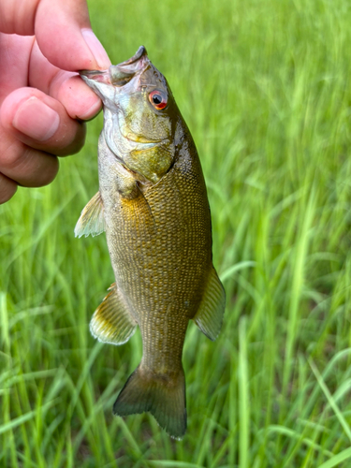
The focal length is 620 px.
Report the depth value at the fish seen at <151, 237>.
23.8 centimetres.
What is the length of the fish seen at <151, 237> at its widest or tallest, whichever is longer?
15.0 centimetres.
